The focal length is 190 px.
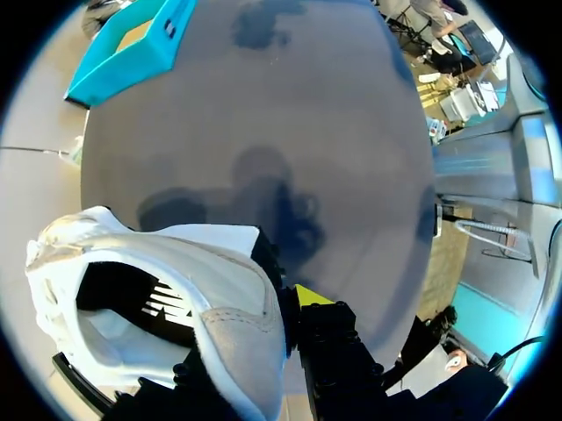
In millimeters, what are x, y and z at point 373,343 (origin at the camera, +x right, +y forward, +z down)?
(279, 400, 381)

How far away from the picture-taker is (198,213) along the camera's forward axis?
1.074 ft

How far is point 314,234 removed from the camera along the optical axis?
0.347 meters

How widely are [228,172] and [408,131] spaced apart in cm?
42.2

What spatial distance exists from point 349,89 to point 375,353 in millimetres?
739

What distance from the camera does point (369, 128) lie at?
32.9 centimetres

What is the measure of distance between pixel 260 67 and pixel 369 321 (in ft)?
2.145

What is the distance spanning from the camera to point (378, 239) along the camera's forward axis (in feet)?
1.173

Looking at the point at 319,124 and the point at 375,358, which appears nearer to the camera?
the point at 319,124

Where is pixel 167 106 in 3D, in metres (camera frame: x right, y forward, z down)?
(-0.241, 0.295, -0.233)

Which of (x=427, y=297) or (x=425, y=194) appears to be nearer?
(x=425, y=194)

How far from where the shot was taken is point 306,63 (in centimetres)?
30.3

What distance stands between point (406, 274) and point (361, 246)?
0.176 meters

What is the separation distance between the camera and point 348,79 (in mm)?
312

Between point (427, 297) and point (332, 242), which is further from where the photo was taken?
point (427, 297)

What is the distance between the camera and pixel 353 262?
0.359m

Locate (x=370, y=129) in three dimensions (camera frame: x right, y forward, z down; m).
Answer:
(0.191, 0.329, -0.181)

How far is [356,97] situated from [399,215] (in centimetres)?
27.7

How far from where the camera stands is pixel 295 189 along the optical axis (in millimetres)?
334

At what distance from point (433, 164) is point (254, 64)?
49.4 centimetres

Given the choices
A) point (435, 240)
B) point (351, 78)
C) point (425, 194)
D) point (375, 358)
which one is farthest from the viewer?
point (435, 240)

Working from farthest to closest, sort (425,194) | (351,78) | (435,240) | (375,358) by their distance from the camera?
(435,240) > (375,358) > (425,194) > (351,78)

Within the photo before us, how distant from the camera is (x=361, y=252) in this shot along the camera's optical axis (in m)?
0.358
